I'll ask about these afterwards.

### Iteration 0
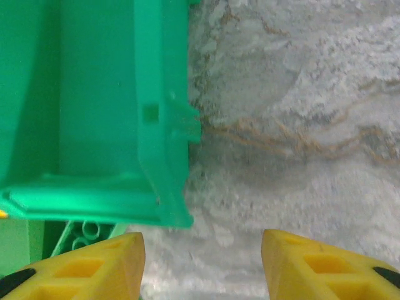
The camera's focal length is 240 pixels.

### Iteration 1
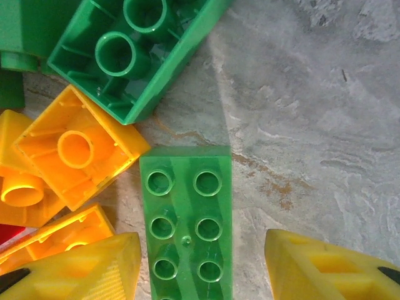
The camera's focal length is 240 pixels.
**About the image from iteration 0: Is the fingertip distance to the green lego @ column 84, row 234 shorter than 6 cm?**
no


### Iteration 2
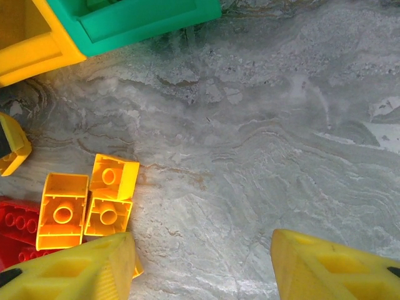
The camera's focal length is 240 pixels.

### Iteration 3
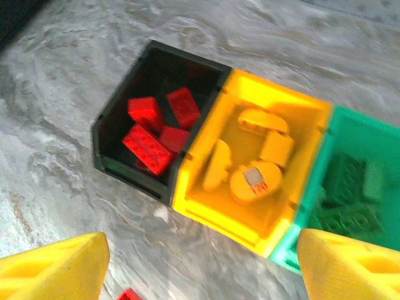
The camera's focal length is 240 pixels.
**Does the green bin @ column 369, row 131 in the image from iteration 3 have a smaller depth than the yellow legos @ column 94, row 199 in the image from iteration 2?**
no

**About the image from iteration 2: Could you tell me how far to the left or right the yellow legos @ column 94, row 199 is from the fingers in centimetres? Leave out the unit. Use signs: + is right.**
-8.4

